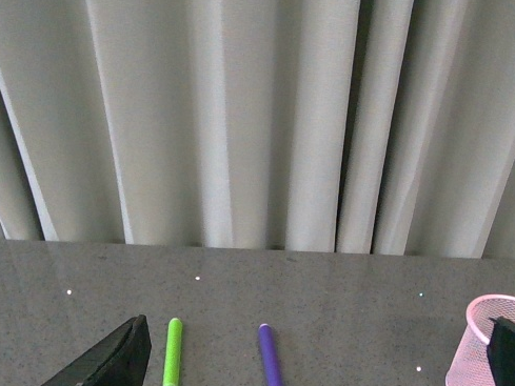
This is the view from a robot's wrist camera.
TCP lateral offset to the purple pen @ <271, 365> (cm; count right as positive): -1.4
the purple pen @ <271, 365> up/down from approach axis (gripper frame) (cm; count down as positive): 26.3
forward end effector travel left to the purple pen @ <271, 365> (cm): 24.4
